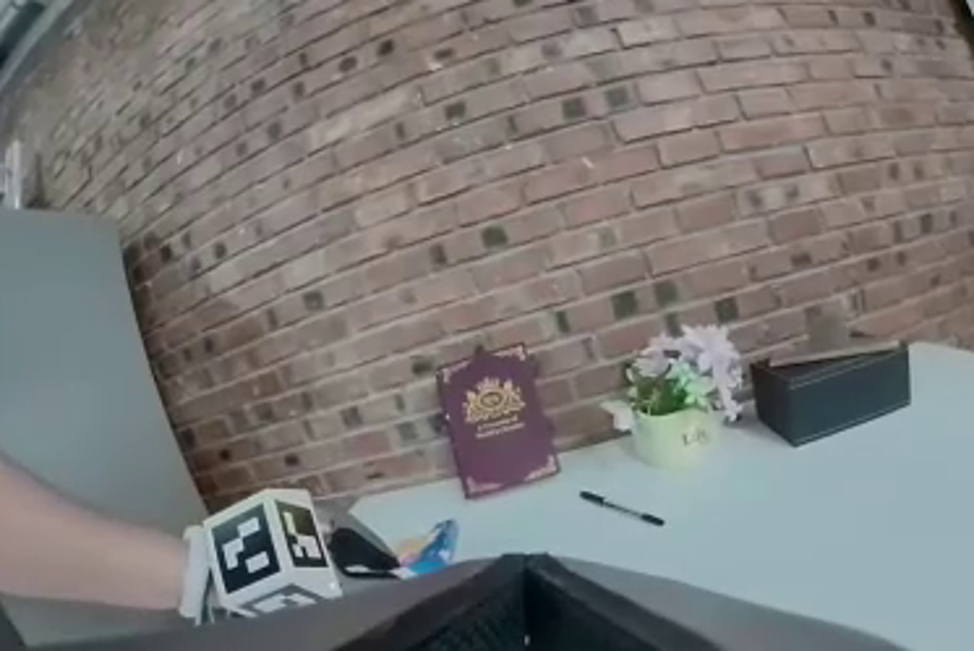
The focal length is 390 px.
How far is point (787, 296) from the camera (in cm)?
64.7
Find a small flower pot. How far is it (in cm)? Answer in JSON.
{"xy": [672, 440], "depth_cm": 52.6}
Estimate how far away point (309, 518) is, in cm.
26.3
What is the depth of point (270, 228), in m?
0.663
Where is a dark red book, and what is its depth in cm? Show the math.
Pixel: (500, 432)
Edge pixels: (477, 354), (515, 485)
Span in the image = sqrt((515 - 477)**2 + (485 - 354)**2) = 136 px
Real span ~ 21.7 cm
Depth = focal length * real span / span in the image = 390 * 21.7 / 136 = 62.2 cm
